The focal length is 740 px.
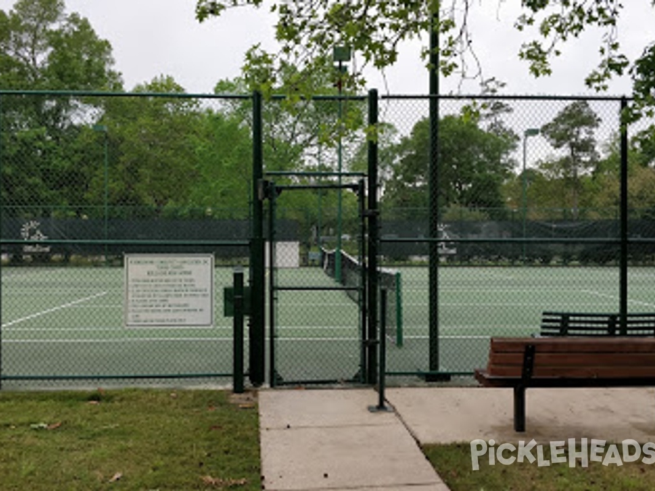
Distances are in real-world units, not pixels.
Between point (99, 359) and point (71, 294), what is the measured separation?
11044 mm

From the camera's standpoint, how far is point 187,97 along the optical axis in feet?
27.3

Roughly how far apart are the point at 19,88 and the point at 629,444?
53.7m

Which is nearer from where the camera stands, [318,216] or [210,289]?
[210,289]

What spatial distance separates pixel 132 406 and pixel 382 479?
296cm

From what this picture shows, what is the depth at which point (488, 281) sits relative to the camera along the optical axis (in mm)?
24308

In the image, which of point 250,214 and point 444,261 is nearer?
point 250,214

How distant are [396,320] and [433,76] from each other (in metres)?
4.98

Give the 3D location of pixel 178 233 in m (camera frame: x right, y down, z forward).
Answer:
(-2.89, -0.23, 14.34)

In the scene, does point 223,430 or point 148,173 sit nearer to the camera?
point 223,430

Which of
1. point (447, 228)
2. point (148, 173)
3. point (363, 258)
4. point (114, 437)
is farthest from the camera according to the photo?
point (447, 228)

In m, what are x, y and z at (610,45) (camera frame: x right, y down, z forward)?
(2.82, -1.99, 7.38)

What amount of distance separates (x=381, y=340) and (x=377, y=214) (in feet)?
4.96

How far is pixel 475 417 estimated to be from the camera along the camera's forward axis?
22.6ft

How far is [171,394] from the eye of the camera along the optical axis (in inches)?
297

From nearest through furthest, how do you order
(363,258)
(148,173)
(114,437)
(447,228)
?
(114,437), (363,258), (148,173), (447,228)

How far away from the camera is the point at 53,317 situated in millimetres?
15315

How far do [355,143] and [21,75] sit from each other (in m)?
52.8

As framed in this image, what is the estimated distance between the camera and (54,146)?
874cm

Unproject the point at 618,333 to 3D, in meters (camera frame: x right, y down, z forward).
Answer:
(3.23, 0.98, 8.21)

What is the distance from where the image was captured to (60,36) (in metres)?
60.1

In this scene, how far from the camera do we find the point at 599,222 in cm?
2225

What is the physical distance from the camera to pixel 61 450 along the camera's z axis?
578cm
